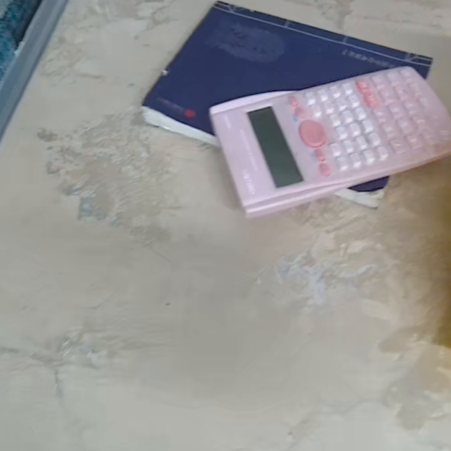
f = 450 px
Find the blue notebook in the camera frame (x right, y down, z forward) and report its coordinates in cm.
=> (2.8, -13.2, 36.3)
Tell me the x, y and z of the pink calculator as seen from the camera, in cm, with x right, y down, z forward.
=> (7.3, -5.6, 29.7)
